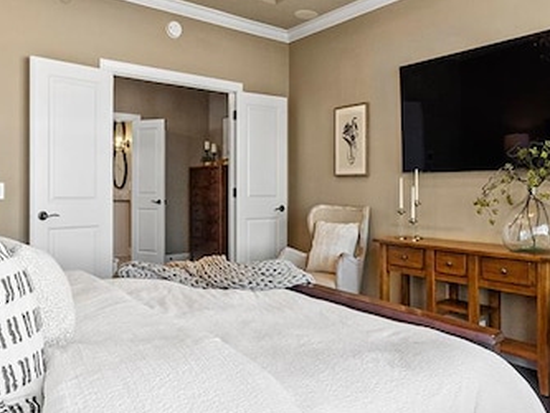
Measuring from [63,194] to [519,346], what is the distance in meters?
3.44

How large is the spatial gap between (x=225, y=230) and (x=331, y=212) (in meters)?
2.01

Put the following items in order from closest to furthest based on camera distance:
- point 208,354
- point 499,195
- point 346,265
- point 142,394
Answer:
point 142,394, point 208,354, point 499,195, point 346,265

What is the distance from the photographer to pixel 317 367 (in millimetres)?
1266

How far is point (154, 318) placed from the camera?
5.40 feet

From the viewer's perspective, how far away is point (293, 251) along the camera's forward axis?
15.7 ft

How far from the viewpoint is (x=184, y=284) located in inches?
104

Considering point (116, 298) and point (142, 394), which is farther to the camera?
point (116, 298)

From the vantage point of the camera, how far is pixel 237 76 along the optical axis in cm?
519

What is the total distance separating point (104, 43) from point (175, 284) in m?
2.74

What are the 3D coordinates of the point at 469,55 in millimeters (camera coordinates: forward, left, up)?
(3555, -1386, 1058)

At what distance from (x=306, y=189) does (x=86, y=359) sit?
4151 millimetres

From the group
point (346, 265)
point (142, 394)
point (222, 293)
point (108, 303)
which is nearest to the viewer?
point (142, 394)

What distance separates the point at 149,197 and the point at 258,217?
2.81 meters

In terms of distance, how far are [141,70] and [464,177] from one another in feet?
9.24

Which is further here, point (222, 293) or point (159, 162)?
point (159, 162)

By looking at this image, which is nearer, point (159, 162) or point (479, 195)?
point (479, 195)

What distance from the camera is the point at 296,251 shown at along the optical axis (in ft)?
15.6

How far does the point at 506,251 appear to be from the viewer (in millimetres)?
2920

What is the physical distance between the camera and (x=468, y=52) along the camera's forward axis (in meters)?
3.57

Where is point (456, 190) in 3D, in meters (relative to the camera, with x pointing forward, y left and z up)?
(3.69, -1.37, 0.12)

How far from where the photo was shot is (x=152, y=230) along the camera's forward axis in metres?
7.39

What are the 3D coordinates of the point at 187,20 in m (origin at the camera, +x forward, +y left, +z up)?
(4.91, 0.73, 1.61)
